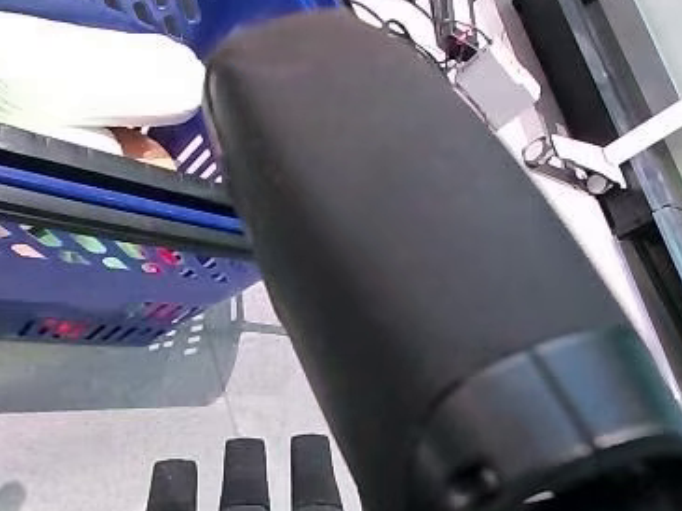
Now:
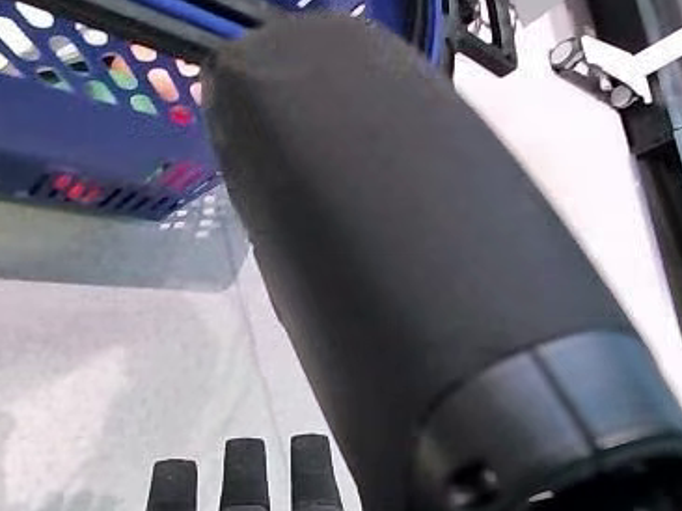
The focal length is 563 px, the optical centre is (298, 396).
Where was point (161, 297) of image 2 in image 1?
[149, 417]
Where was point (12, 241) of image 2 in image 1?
[3, 376]
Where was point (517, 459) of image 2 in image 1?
on the gripper
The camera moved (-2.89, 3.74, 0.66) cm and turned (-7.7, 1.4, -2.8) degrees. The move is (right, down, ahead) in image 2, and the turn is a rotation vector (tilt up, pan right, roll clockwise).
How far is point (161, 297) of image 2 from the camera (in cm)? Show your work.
Match in image 1: (149, 417)
Lens distortion: small
Without the rotation = (149, 417) rotated by (7.7, -1.4, 2.8) degrees = (134, 333)
Disparity in y = 333 - 297 = 36 px
Pixels from centre = 333 - 396 = -63 px
Depth = (focal length × move down - pixels from centre × move ahead) / disparity = (563 × 3.74 - (-63) × 0.66) / 36 = (2105.62 - (-41.58)) / 36 = 2147.2 / 36 = 59.6 cm
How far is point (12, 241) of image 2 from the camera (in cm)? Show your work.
Match in image 1: (3, 376)
Lens distortion: small
Without the rotation = (3, 376) rotated by (7.7, -1.4, 2.8) degrees = (-16, 283)
Disparity in y = 283 - 241 = 42 px
Pixels from centre = 283 - 396 = -113 px
Depth = (focal length × move down - pixels from centre × move ahead) / disparity = (563 × 3.74 - (-113) × 0.66) / 42 = (2105.62 - (-74.58)) / 42 = 2180.2 / 42 = 51.9 cm
